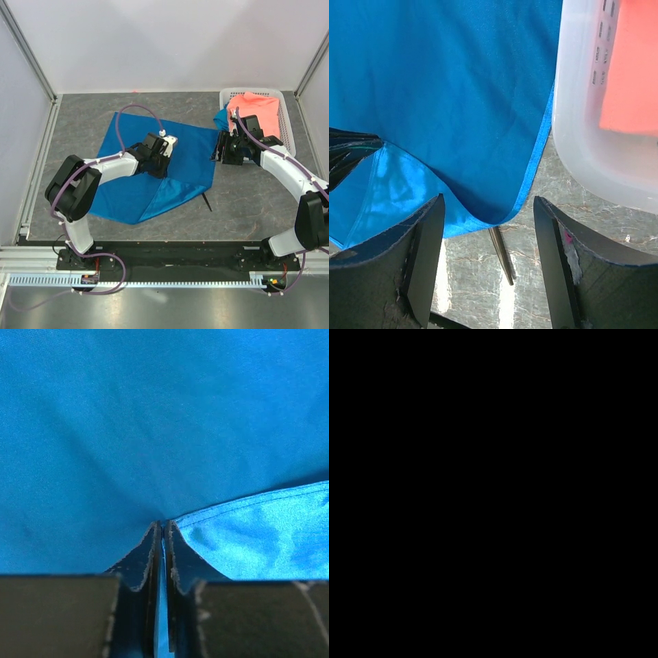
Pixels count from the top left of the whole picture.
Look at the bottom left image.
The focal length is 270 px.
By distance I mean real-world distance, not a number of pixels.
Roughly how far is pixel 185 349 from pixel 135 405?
0.121 ft

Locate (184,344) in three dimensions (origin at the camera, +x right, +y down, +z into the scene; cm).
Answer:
(1.0, -7.4, 13.2)

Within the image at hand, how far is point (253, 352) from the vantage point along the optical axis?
140mm

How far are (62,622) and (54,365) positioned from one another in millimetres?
125

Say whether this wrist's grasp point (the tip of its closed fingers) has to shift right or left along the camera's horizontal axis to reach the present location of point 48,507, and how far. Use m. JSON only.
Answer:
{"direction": "left", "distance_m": 0.060}

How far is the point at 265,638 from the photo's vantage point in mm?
29

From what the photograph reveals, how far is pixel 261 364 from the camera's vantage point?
14.2 cm

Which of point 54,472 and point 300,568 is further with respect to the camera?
point 300,568

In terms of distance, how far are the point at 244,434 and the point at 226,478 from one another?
2.7cm

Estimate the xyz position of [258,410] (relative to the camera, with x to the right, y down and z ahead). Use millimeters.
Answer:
(52, -46, 149)

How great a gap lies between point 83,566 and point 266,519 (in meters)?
0.114

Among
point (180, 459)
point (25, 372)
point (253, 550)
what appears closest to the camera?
point (25, 372)

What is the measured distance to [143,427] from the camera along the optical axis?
14.0 cm

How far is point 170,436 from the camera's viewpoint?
0.471 ft

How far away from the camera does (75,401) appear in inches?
5.12

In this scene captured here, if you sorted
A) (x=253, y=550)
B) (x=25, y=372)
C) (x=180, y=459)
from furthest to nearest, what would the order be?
(x=253, y=550) → (x=180, y=459) → (x=25, y=372)

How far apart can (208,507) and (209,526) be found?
13 millimetres

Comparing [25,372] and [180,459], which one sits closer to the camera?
[25,372]

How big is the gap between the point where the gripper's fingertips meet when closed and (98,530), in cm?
3.6

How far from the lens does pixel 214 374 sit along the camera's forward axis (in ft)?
0.457

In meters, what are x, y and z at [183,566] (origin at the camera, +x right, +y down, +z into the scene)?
(0.006, 0.023, 0.084)

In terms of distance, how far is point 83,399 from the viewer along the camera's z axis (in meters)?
0.130

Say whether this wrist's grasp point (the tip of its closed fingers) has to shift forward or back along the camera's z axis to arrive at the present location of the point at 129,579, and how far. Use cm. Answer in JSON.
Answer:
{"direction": "back", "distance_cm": 7.6}

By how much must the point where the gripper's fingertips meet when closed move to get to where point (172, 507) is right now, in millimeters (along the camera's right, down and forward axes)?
(6, -11, 6)

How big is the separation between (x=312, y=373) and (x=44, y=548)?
178 mm

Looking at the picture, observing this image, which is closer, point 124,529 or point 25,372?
point 25,372

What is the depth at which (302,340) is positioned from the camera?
0.143 metres
